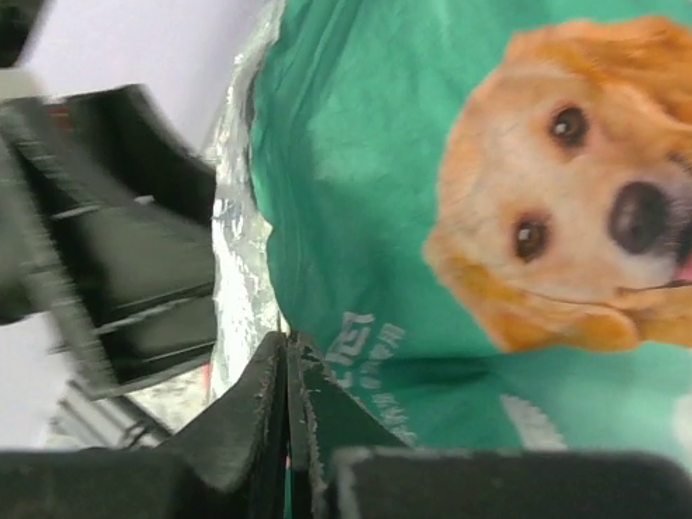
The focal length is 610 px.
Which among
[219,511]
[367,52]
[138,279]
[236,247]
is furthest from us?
[138,279]

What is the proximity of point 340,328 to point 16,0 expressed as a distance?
16.2 cm

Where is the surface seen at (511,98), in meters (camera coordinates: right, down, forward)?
(0.049, -0.048, 0.188)

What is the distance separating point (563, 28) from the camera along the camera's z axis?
0.601 feet

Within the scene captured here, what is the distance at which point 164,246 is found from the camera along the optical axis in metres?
0.193

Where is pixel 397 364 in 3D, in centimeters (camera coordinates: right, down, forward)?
(1.5, 3.1, 18.3)

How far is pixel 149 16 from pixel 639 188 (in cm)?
76.0

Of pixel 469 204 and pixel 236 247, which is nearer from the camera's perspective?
pixel 236 247

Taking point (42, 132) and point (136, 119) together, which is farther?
point (136, 119)

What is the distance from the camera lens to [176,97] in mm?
845

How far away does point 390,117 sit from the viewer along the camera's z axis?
0.591 ft

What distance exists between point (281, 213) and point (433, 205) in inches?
2.09

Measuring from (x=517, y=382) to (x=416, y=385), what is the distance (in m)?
0.033

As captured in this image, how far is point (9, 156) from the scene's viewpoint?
0.173 metres

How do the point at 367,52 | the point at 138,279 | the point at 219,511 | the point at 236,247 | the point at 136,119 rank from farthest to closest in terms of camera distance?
the point at 136,119
the point at 138,279
the point at 367,52
the point at 236,247
the point at 219,511

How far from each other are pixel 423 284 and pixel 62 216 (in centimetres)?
11.5

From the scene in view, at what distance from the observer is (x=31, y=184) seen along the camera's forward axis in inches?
7.07

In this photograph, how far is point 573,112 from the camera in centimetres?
18.9

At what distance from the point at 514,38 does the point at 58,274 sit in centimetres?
15.5

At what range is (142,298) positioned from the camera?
0.650 feet

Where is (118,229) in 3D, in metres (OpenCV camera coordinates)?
(-0.073, -0.010, 0.190)

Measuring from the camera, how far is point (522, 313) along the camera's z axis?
0.192m

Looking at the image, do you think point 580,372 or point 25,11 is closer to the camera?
point 580,372
